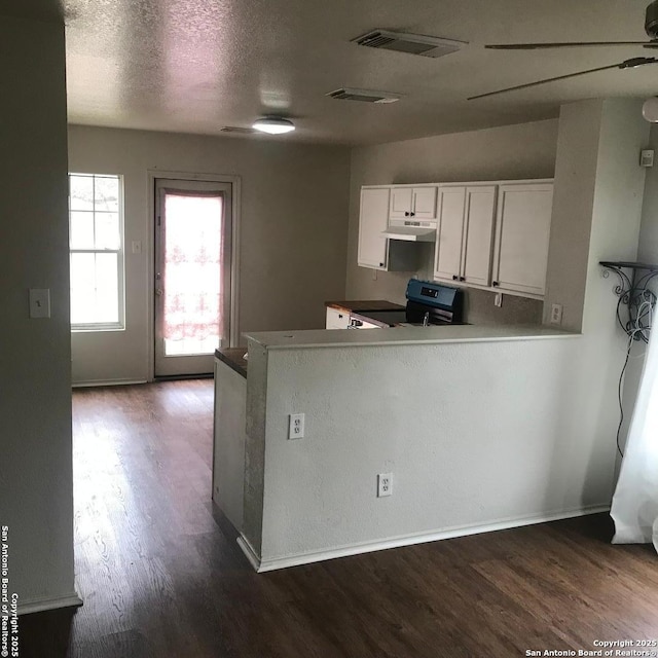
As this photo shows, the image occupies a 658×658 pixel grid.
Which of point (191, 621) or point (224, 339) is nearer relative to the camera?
point (191, 621)

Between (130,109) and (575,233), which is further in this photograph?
(130,109)

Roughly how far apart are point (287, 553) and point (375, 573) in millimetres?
451

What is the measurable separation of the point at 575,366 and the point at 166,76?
2.80 metres

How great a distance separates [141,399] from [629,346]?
4.17 metres

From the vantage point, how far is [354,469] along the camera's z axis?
3.52 metres

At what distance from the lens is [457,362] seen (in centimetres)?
367

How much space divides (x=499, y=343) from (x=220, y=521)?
6.10 feet

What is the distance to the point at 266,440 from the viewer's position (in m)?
3.29

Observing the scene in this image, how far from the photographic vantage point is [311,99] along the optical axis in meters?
4.18

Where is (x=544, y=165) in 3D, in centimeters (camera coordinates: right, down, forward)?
(146, -111, 463)

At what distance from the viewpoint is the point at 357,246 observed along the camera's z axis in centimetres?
730

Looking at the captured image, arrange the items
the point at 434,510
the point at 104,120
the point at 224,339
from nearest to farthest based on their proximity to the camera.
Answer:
the point at 434,510, the point at 104,120, the point at 224,339

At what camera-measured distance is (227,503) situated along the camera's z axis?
395cm

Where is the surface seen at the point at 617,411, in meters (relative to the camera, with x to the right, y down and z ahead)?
(1.76, 0.50, 4.17)

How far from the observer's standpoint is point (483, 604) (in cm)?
315

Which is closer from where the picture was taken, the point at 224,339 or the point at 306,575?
the point at 306,575

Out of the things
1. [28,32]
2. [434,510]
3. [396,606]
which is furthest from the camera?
[434,510]

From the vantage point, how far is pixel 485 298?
5.22 m

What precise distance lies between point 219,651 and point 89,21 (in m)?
2.52

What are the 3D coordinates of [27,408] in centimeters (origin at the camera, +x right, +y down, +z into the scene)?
(-124, 33, 281)

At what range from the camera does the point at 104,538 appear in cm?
362

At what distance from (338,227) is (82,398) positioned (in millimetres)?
3154
